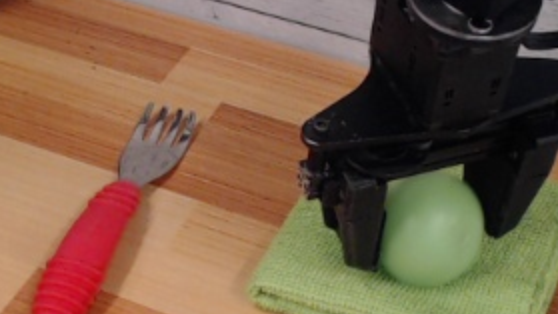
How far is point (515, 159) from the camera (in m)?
0.426
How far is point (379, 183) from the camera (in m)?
0.399
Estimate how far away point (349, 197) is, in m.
0.401
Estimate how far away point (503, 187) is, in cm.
44.0
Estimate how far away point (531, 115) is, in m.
0.415
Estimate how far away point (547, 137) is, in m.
0.412
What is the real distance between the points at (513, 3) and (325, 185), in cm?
8.8
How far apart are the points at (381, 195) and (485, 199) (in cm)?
7.1
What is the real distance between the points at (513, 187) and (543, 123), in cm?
2.8
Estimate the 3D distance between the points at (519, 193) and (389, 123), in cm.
6.7
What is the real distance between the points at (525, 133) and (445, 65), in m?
0.062
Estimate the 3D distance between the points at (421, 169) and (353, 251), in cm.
3.7
